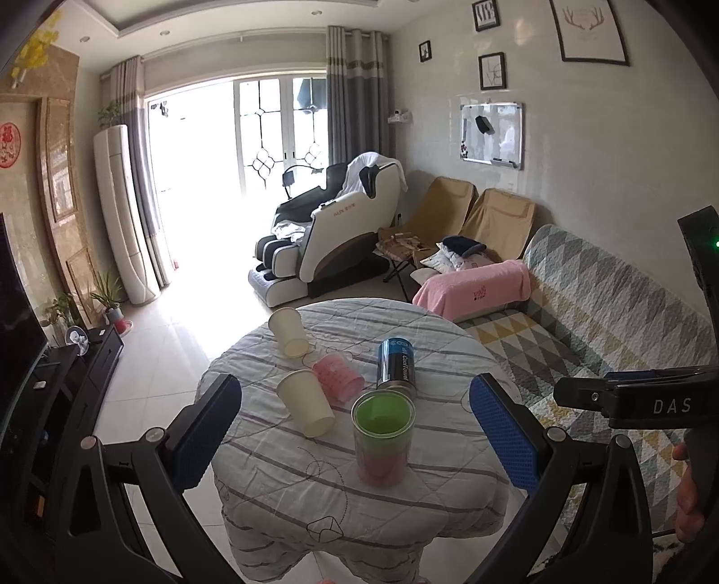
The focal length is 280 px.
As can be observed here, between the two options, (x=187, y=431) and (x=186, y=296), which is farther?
(x=186, y=296)

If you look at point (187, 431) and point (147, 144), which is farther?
point (147, 144)

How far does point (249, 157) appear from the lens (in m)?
2.466

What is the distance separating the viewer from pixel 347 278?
222.8cm

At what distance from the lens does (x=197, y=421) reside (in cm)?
7.6

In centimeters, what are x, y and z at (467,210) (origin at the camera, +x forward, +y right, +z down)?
(177.7, 80.7, -60.2)

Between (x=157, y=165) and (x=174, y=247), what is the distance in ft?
3.211

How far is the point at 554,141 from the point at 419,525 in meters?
1.664

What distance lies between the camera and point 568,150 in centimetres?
94.4

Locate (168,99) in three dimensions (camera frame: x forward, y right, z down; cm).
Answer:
(190.2, -198.8, -211.4)

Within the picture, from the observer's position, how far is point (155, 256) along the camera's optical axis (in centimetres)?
224.7

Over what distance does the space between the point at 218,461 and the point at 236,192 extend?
2.900 metres

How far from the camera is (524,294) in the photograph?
119.0 centimetres

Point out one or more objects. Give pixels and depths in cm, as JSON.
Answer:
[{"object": "blue can", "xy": [396, 366], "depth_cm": 41.9}, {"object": "upright green-and-pink tumbler", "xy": [383, 438], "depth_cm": 24.0}]

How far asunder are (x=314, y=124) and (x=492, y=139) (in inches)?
74.89

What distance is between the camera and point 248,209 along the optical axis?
271.0 centimetres

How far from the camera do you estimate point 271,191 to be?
2707 millimetres

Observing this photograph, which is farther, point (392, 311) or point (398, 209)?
point (398, 209)
